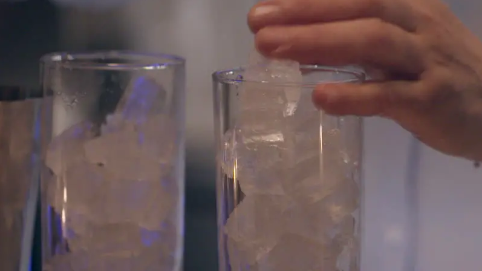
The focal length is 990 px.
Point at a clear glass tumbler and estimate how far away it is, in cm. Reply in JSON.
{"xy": [112, 162], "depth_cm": 50.9}
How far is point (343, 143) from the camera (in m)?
0.47
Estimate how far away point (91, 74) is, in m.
0.52
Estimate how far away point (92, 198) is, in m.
0.51
